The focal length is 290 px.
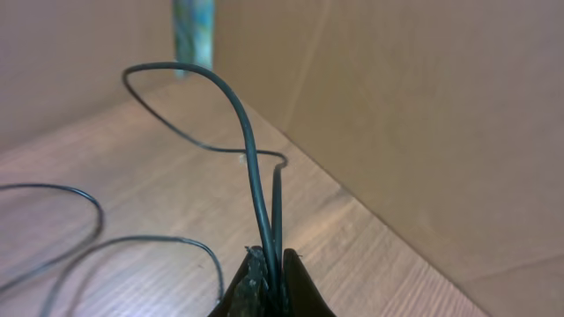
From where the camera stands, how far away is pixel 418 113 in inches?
13.43

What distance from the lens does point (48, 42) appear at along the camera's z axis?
35.8 centimetres

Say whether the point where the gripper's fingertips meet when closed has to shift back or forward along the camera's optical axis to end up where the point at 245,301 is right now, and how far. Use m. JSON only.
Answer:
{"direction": "back", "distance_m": 0.035}

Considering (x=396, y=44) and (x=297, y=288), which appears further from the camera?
(x=396, y=44)

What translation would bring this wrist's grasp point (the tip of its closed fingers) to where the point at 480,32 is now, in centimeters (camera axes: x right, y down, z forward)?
(18.5, -15.0, 16.5)

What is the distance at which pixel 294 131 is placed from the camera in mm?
509

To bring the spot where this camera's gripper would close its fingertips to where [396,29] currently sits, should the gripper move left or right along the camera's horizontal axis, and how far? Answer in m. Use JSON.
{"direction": "right", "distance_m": 0.126}

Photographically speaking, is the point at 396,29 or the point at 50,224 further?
the point at 50,224

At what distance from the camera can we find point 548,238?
322 mm

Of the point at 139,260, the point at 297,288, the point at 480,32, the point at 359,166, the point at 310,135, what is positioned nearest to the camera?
the point at 297,288

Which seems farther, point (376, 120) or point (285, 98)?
point (285, 98)

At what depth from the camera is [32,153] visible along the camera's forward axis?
0.417 metres

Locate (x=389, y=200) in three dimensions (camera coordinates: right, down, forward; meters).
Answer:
(0.172, 0.067, 0.444)

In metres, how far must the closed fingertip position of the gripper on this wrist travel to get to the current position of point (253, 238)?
0.334

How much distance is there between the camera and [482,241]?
0.376 metres

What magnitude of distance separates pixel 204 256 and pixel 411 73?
0.347 m

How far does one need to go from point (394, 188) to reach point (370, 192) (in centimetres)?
4.4

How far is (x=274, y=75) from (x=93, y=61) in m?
0.269

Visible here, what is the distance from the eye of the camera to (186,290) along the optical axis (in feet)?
1.182

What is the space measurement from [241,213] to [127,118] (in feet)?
0.848

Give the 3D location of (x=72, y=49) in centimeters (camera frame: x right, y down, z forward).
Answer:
(-28.0, -14.5, 38.3)

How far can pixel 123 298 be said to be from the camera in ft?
1.120

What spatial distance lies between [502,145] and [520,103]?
0.049 meters

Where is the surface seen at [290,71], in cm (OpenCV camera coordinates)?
(1.7, -13.2, 44.1)

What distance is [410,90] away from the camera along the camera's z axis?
332 mm

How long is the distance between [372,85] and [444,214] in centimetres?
20.5

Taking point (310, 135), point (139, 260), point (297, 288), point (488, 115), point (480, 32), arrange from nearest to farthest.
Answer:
point (297, 288)
point (480, 32)
point (488, 115)
point (139, 260)
point (310, 135)
